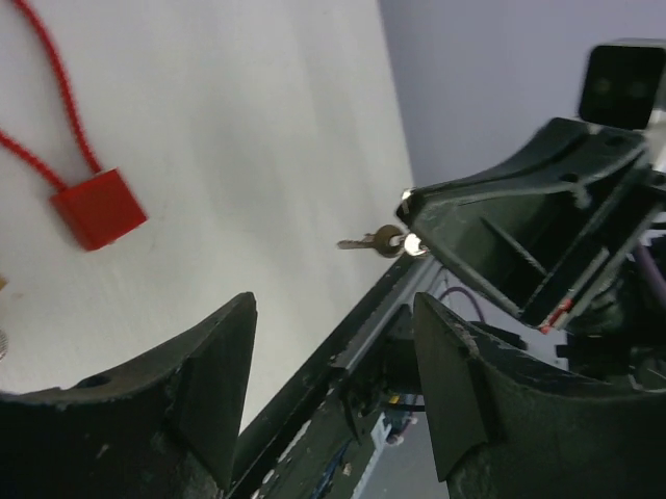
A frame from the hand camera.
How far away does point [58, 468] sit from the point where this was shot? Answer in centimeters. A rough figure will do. 5 cm
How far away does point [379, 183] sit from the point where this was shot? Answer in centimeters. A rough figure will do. 53 cm
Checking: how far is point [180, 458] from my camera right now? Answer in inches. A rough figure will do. 3 in
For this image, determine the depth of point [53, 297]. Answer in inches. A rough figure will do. 7 in
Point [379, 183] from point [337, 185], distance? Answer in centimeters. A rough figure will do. 11 cm
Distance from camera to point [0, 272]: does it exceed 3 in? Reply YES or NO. YES
